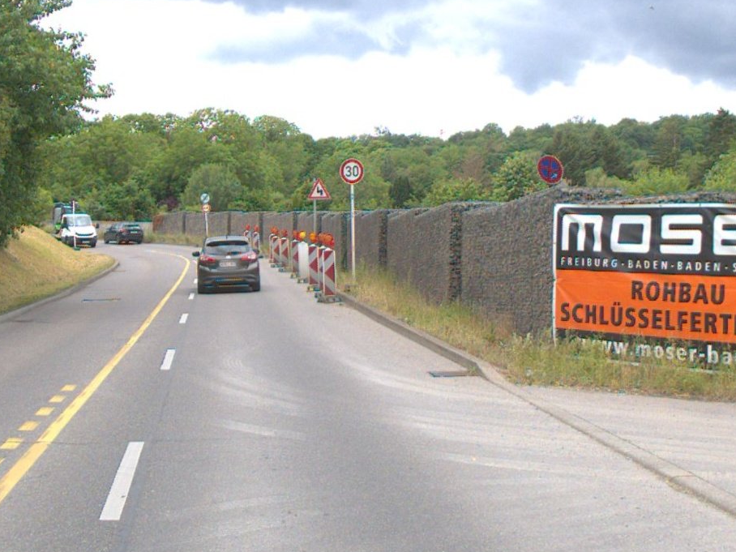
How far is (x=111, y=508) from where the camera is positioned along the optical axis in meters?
7.70

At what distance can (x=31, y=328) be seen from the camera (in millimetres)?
24394

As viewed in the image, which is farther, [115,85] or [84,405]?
[115,85]

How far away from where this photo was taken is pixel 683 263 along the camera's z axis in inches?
579

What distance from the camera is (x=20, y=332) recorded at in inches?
912

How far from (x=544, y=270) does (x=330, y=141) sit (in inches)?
629

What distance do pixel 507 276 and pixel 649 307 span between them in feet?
13.2

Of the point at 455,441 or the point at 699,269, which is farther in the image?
the point at 699,269

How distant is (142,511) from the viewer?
757 cm

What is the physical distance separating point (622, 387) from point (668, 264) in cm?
176

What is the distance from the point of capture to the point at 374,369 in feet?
52.4

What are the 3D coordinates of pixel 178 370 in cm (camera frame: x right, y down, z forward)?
(-234, 112, 1607)

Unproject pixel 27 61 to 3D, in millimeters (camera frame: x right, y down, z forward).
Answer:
(-7315, -4414, 27600)

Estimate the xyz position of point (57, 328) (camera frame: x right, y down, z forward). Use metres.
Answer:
(-5.81, 0.95, 24.13)

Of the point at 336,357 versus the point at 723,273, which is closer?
the point at 723,273

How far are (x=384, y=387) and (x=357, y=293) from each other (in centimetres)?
1707

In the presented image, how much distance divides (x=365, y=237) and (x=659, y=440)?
26.4m

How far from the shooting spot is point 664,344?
14.8 metres

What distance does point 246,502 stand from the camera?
26.3 feet

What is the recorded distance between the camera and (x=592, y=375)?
567 inches

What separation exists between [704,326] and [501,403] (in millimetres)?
2910

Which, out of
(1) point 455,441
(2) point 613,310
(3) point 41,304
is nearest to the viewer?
(1) point 455,441

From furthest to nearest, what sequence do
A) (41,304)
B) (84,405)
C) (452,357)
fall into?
(41,304) → (452,357) → (84,405)
